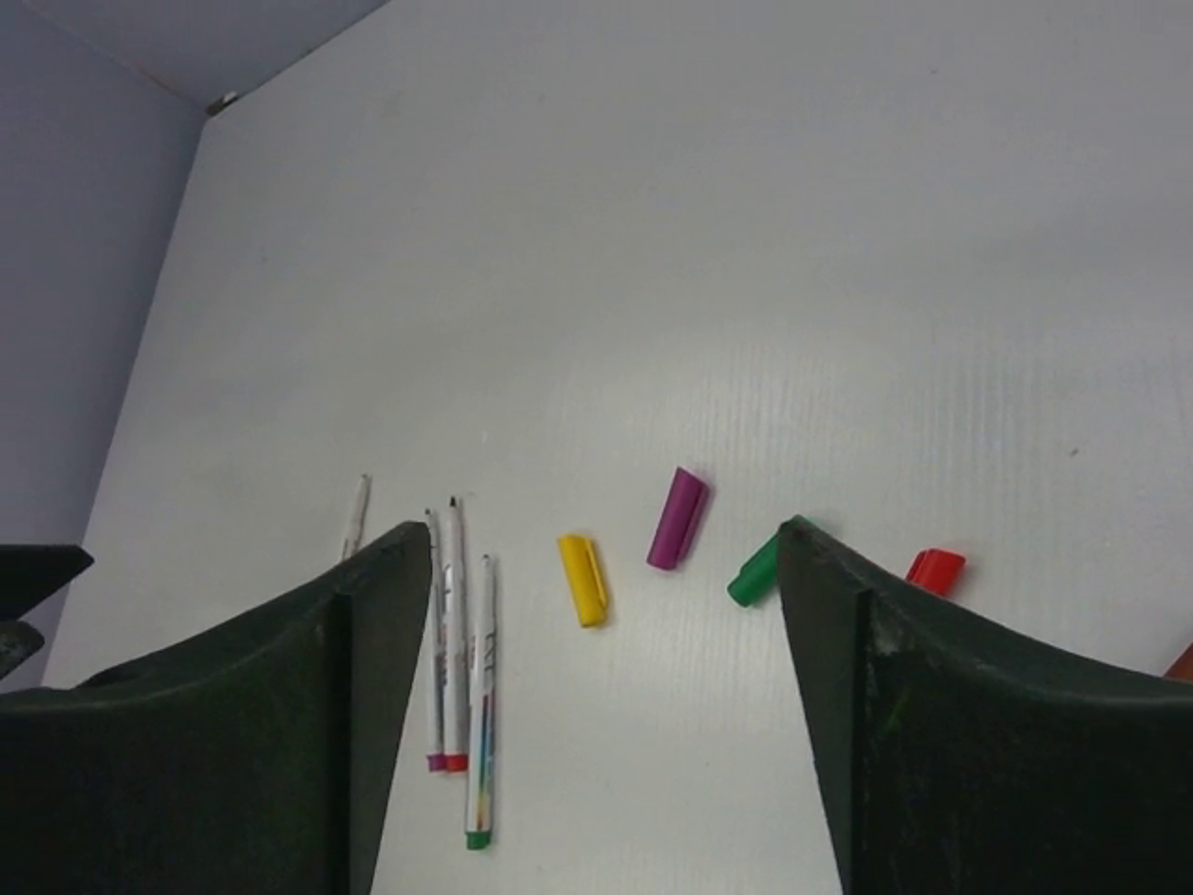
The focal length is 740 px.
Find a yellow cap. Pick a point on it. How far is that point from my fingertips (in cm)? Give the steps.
Where the fingertips would meet: pixel (603, 535), depth ≈ 15.0 cm
Yellow cap: pixel (582, 580), depth ≈ 31.6 cm
Forward = object depth − fingertip depth = 31.6 − 15.0 = 16.6 cm
Right of the fingertips ≈ -1.0 cm
Down from the fingertips ≈ 3.7 cm
Total distance = √(forward² + right² + down²) = √(16.6² + (-1.0)² + 3.7²) = 17.0 cm
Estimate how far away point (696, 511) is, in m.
0.300
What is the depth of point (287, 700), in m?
0.084
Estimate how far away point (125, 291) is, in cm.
76.2
